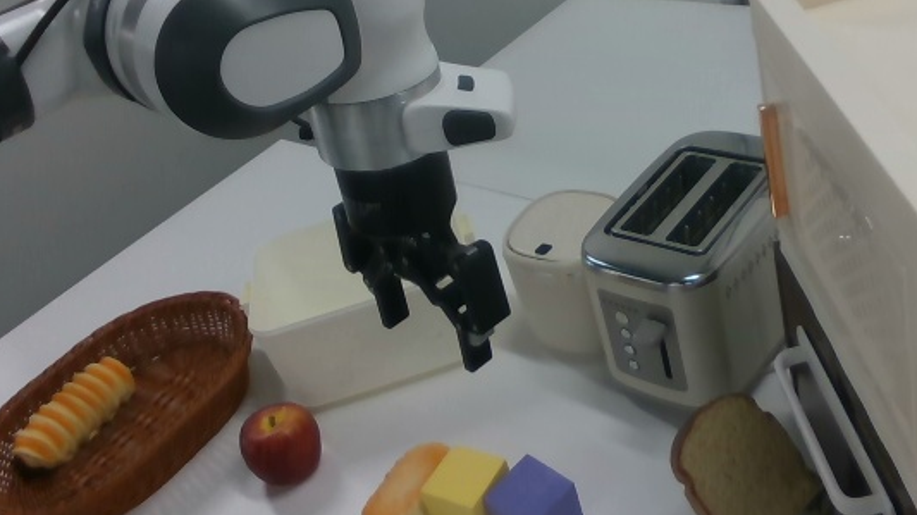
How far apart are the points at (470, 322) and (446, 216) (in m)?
0.07
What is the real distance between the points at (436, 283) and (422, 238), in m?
0.04
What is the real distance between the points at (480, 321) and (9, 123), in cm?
30.1
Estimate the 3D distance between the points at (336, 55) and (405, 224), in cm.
13.9
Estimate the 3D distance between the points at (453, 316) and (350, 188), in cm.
11.2
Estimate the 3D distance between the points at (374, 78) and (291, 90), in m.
0.07
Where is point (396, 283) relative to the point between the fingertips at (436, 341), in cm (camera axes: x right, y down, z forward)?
-3.1, -4.1, 1.6
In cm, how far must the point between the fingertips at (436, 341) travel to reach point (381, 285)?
5.8
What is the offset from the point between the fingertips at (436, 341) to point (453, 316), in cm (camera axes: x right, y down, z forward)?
1.8, -2.6, -6.2
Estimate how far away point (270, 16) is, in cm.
53.7
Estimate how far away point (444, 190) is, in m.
0.68
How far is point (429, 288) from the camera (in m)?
0.70
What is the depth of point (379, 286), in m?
0.77
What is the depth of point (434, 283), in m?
0.70
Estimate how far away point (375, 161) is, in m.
0.64
